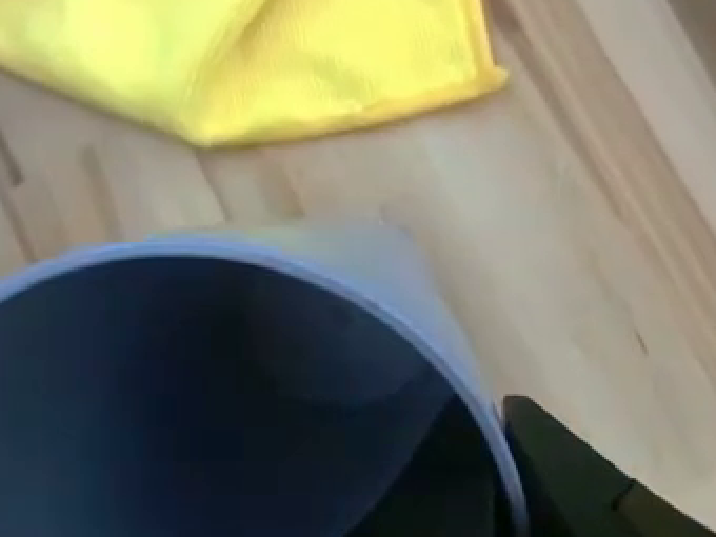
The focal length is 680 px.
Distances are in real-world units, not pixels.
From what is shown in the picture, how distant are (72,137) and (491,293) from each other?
0.517ft

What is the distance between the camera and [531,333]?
21.6 centimetres

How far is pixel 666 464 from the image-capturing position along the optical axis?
203mm

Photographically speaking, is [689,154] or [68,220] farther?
[68,220]

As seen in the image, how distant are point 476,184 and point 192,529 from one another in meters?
0.142

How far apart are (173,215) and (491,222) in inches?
4.29

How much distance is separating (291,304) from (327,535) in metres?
0.064

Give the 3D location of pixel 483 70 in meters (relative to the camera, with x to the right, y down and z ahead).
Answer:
(0.041, -0.064, 0.224)

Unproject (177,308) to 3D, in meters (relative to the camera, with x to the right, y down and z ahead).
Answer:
(-0.037, 0.009, 0.148)

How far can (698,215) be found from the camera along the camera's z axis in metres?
0.209

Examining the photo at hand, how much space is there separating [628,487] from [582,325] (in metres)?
0.148

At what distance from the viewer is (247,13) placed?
0.750ft

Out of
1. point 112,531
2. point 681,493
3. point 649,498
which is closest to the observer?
point 649,498

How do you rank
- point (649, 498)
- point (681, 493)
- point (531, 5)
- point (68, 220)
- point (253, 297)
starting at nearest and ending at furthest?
point (649, 498)
point (253, 297)
point (681, 493)
point (531, 5)
point (68, 220)

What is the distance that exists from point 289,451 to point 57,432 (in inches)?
2.50

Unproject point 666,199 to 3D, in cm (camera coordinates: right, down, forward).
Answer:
(9.9, -2.2, 21.2)

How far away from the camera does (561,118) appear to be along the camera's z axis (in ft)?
0.728

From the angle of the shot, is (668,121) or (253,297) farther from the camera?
(668,121)

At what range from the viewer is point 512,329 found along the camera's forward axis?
0.218m

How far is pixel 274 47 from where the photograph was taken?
238 mm

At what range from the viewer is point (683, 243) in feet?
0.686

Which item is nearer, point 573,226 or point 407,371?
point 407,371

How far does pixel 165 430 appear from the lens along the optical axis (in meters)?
0.142
